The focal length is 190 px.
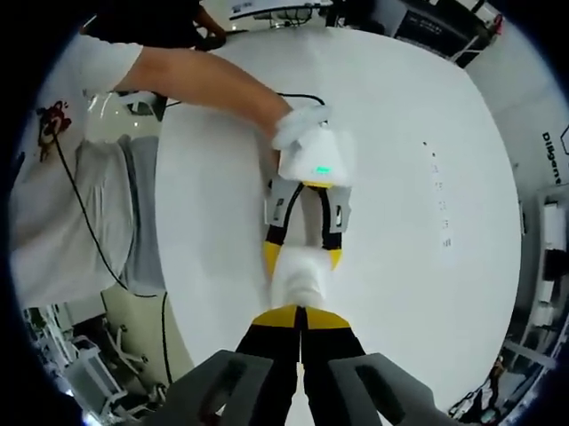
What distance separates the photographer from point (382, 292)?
0.310 metres

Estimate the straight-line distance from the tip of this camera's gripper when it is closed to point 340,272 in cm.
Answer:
19.5

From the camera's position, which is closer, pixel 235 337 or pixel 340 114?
pixel 235 337

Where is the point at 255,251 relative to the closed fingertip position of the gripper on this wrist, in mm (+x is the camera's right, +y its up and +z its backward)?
(-78, 5, -179)

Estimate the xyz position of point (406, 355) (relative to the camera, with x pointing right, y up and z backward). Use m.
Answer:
(0.264, -0.319, -0.304)

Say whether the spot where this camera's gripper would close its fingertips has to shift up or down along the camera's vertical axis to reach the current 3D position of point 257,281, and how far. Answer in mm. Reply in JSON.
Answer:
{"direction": "down", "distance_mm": 47}

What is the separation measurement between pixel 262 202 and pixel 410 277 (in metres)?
0.317

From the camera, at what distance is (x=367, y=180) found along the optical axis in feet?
1.049

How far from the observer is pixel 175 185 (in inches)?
12.08

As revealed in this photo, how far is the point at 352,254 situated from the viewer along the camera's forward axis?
0.312m

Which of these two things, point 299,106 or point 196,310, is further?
point 299,106

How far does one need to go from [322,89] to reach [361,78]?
4.66 inches

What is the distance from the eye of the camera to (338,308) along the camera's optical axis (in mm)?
306

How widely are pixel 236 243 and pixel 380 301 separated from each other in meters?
0.283

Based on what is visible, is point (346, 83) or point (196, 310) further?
point (346, 83)

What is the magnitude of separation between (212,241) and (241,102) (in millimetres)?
230

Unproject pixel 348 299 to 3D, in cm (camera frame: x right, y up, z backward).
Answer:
(9.5, -13.9, -30.7)

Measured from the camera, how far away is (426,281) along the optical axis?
1.029 ft

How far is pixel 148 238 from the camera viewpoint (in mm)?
313

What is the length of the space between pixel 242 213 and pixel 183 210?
0.389 feet

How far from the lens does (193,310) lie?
0.296 m

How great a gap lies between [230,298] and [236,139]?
0.291 m

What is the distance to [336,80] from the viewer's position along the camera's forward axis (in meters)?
0.333

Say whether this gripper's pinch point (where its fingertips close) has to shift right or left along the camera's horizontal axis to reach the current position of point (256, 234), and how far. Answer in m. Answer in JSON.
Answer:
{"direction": "left", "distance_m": 0.077}

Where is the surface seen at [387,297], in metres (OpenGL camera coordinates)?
(0.175, -0.146, -0.310)
